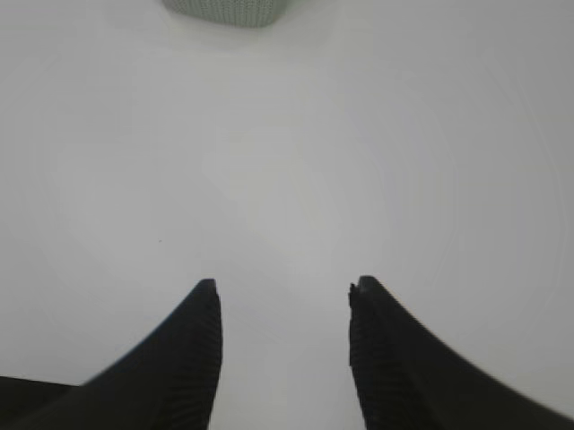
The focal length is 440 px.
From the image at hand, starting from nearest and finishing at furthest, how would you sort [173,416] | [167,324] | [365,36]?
[173,416]
[167,324]
[365,36]

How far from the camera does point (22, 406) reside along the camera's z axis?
1.132ft

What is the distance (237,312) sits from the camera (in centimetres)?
37.7

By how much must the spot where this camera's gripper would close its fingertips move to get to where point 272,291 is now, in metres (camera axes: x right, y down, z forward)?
(-0.013, 0.056, 0.263)

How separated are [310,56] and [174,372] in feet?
1.324

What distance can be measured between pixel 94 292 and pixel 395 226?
10.60 inches

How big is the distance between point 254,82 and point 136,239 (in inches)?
7.20

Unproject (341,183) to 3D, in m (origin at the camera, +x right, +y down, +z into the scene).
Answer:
(0.049, -0.014, 0.412)

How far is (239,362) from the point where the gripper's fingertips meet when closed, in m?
0.274

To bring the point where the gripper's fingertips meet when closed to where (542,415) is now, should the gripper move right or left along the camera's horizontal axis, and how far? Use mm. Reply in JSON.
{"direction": "right", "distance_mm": 36}

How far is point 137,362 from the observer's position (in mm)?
79

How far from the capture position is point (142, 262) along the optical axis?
37.8 centimetres

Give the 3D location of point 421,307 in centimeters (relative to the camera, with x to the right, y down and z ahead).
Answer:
(11.8, 9.8, 39.3)

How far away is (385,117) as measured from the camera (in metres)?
0.432

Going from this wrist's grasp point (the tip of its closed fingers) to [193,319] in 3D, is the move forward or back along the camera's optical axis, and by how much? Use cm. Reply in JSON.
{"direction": "back", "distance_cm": 2.8}

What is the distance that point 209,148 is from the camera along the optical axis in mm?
407

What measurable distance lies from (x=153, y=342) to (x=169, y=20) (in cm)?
41.0

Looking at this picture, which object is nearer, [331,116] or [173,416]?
[173,416]

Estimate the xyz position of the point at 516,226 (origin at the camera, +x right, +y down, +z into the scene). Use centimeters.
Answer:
(21.5, 2.7, 41.9)

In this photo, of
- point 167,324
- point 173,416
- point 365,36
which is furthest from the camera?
point 365,36

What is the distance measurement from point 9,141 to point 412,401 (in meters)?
0.422

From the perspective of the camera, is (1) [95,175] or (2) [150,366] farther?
(1) [95,175]

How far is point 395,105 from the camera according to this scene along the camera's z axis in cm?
43.6

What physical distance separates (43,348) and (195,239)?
0.146 m

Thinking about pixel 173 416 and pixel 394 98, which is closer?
pixel 173 416

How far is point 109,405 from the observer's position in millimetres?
66

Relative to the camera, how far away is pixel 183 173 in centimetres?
39.9
